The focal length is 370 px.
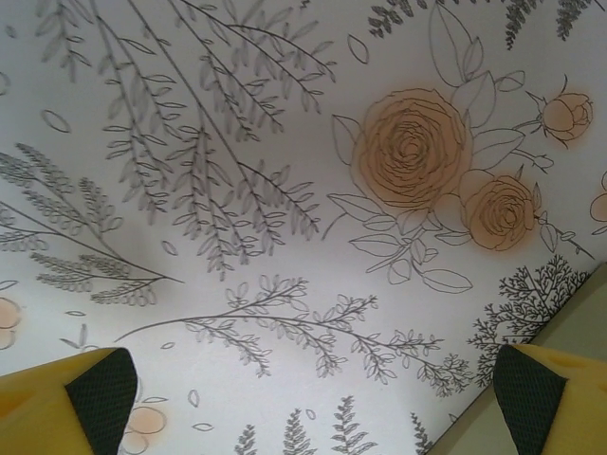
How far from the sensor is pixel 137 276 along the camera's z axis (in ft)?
0.382

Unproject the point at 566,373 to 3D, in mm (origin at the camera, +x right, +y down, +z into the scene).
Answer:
(52, 29, 73)

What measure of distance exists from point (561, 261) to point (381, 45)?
0.104 m

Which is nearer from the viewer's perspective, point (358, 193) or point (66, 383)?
point (66, 383)

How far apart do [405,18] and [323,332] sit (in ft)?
0.346

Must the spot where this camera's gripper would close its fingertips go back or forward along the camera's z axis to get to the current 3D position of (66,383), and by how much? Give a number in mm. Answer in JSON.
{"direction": "back", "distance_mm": 22}

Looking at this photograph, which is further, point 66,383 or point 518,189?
point 518,189

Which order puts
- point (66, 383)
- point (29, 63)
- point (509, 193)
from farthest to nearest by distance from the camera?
point (509, 193) > point (29, 63) > point (66, 383)

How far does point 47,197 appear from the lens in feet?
0.353

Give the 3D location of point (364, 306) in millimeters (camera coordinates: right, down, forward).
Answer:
(20, 28, 131)

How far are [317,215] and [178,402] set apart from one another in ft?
0.266

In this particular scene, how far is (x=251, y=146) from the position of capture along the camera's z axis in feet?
0.372

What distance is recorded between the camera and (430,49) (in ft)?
0.377

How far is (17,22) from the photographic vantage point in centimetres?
9.7

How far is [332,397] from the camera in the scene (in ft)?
0.450

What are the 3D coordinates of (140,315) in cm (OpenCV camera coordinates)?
(-5.4, 2.8, 11.9)

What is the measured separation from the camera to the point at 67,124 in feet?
0.342

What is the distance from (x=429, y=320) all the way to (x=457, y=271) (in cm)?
2.1

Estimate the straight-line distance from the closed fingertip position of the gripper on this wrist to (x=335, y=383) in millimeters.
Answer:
49

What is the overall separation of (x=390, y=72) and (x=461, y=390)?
0.401 ft

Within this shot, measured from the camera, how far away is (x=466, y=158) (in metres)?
0.125

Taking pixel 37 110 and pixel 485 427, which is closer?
pixel 37 110

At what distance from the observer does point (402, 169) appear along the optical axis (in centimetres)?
12.2

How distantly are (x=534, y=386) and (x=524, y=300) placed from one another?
72 millimetres

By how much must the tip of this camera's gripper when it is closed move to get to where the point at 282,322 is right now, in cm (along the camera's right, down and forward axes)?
(-1.0, -0.2, 3.4)

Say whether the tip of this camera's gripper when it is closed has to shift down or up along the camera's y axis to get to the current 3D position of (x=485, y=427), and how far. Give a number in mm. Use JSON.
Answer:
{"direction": "down", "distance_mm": 41}

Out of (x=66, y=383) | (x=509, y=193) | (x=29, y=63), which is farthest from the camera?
(x=509, y=193)
